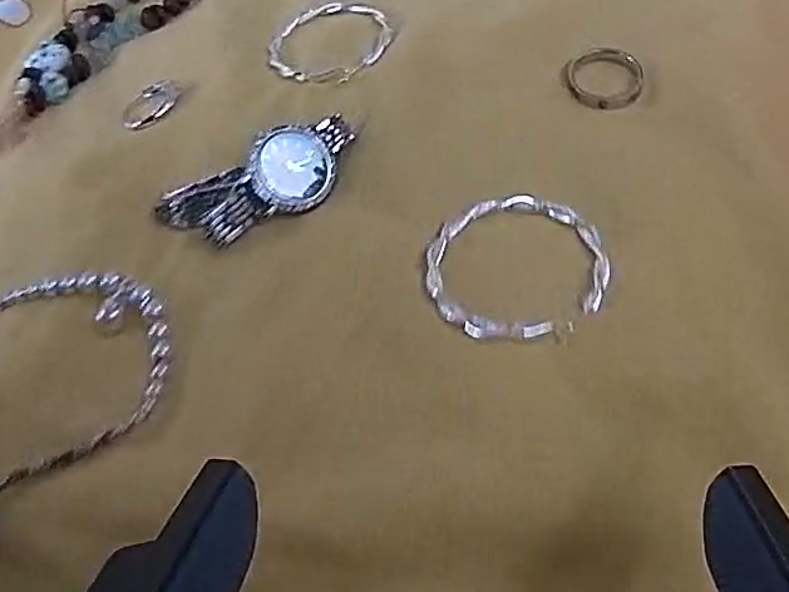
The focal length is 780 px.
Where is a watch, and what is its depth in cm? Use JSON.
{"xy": [291, 162], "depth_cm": 19.4}
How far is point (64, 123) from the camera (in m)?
0.220
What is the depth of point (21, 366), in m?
0.165
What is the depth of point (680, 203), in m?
0.175
